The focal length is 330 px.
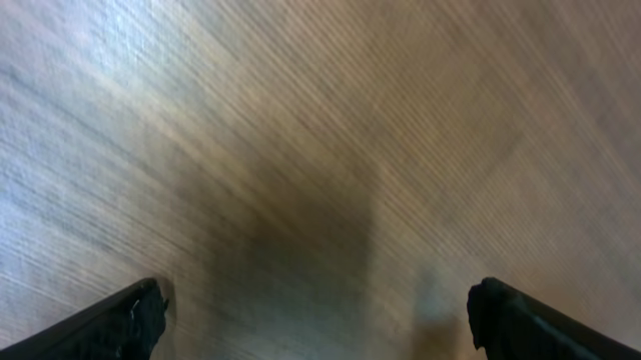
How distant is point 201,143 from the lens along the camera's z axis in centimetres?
10.0

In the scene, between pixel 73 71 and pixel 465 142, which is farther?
pixel 465 142

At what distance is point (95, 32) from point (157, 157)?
3.6 cm

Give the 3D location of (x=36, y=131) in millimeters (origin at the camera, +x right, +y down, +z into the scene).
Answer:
(-77, -13, 86)

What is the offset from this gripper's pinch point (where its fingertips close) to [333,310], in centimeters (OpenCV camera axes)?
(0.5, 1.6, 2.9)

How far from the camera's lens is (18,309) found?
0.303ft

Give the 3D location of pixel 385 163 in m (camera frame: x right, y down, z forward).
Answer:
(0.023, -0.007, 0.121)

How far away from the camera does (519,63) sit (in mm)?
133

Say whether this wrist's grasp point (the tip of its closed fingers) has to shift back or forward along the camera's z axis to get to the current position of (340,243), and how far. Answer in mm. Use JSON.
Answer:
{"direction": "forward", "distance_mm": 25}

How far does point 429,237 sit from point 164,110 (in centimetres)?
10.7

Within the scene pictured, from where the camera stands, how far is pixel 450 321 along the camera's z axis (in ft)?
0.48

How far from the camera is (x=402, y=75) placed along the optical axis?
4.60 inches

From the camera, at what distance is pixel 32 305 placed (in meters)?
0.09

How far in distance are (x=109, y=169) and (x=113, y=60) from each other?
31 millimetres

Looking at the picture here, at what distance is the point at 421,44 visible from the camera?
11.7cm

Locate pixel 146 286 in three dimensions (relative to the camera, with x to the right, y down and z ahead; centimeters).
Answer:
(-4.7, 2.9, 8.7)

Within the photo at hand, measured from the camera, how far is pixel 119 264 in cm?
9.8

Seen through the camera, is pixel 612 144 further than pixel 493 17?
Yes

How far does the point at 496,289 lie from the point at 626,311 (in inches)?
6.82

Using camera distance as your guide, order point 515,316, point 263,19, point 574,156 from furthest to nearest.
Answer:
point 574,156
point 263,19
point 515,316

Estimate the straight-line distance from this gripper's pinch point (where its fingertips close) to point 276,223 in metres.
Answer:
0.03

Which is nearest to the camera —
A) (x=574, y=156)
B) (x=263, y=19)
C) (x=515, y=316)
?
(x=515, y=316)

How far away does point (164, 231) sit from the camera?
101mm

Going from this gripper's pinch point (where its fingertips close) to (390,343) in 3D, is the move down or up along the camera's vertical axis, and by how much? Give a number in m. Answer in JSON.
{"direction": "down", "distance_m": 0.035}

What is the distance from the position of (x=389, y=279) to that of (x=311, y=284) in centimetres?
3.2

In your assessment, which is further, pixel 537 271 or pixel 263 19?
pixel 537 271

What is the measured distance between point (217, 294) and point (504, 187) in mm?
125
